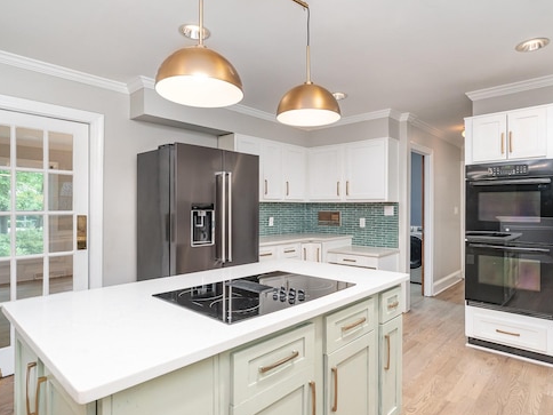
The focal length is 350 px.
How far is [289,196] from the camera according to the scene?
438 centimetres

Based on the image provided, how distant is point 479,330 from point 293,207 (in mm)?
2676

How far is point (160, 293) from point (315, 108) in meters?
1.09

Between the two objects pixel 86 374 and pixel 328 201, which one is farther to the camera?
pixel 328 201

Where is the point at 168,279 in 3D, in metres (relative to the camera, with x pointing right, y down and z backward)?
(-0.55, 0.38, -1.88)

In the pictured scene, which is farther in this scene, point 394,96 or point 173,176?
point 394,96

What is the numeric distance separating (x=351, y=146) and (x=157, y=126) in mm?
2137

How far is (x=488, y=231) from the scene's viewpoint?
2.78 metres

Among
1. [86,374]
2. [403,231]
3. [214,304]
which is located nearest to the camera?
[86,374]

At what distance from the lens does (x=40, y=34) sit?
8.03ft

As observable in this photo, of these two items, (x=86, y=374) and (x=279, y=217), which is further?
(x=279, y=217)

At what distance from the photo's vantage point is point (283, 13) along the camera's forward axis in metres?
2.06

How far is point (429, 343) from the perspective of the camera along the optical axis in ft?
10.1

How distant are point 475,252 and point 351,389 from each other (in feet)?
6.48

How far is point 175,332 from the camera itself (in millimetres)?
1094

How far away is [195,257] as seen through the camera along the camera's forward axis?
2940mm

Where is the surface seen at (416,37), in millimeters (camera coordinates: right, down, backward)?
(918, -1109, -2243)

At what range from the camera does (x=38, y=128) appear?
294 centimetres

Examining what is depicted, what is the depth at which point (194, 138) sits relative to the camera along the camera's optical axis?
12.6 feet

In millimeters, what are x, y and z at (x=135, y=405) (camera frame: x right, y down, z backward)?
(-341, 484, -883)

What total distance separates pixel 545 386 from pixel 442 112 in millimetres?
2862

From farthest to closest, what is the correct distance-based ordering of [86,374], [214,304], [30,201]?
[30,201]
[214,304]
[86,374]

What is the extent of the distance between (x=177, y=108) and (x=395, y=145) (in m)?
2.41
